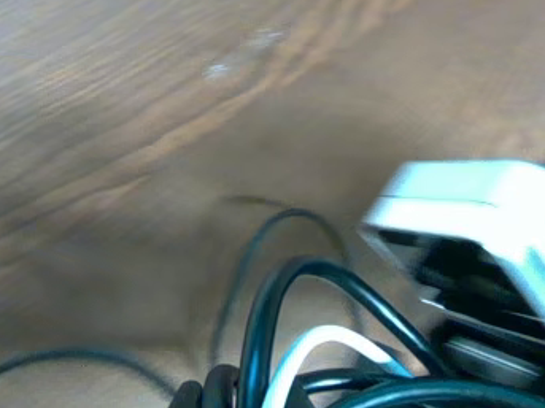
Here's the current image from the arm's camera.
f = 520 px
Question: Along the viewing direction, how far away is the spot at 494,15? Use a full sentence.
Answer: The distance from the camera to the spot at 494,15 is 55.9 cm.

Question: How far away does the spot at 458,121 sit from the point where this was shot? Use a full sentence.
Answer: The depth of the spot at 458,121 is 47.7 cm.

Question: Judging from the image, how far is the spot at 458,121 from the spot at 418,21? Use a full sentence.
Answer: In the real scene, the spot at 458,121 and the spot at 418,21 are separated by 11.7 cm, point to point.

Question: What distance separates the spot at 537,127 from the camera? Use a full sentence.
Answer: The camera's distance to the spot at 537,127 comes out to 50.1 cm.

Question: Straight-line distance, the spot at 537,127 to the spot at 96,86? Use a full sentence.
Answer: The 3D distance between the spot at 537,127 and the spot at 96,86 comes to 40.0 cm.

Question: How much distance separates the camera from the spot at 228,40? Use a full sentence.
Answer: As far as I can tell, the spot at 228,40 is 44.8 cm from the camera.

